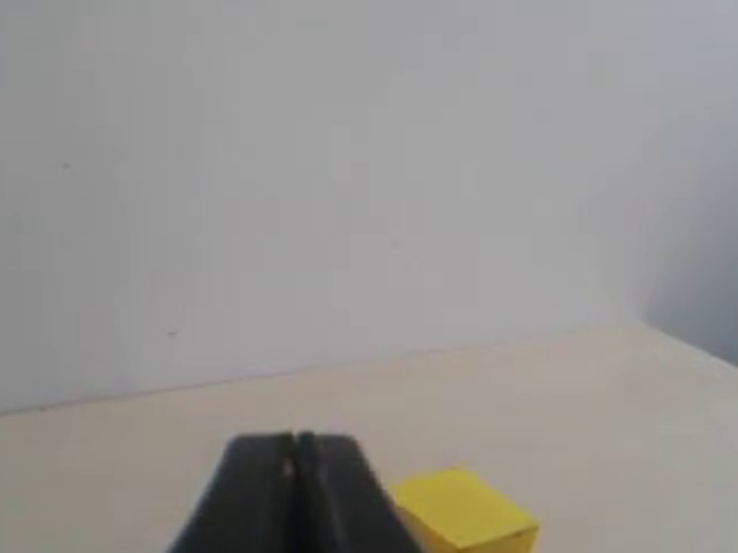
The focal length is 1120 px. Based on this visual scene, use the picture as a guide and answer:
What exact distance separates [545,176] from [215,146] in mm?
297

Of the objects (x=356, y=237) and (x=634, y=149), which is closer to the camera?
(x=356, y=237)

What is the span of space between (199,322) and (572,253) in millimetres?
341

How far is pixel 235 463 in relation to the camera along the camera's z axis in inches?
4.27

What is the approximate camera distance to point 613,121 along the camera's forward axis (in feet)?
2.968

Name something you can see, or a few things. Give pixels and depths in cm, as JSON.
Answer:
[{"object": "grey wall", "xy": [251, 67], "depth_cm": 69.8}, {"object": "yellow cube", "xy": [472, 540], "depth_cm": 53.5}]

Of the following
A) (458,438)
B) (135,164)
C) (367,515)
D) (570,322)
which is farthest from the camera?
(570,322)

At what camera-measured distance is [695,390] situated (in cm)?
93.2

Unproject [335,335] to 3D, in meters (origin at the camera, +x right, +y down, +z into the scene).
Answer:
(-0.025, 0.044, 0.828)

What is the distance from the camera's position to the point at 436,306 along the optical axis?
2.868ft

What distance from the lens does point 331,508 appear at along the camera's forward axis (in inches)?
3.89

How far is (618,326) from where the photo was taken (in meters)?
1.023

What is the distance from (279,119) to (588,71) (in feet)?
0.897

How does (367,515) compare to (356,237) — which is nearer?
(367,515)

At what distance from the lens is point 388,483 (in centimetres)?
69.6

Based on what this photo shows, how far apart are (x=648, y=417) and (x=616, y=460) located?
3.50 inches

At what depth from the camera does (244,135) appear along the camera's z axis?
2.344 ft

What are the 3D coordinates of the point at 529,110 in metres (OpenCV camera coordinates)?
(0.120, -0.125, 0.849)
